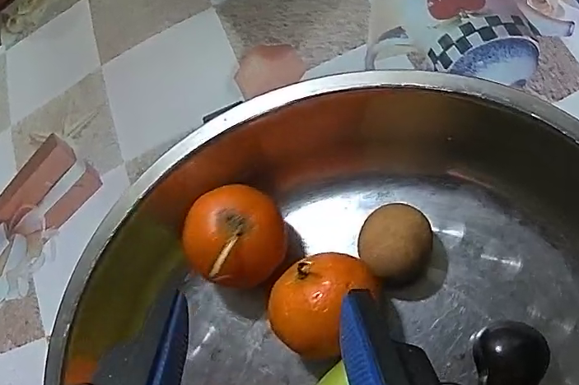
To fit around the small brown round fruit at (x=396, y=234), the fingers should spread 2.6cm.
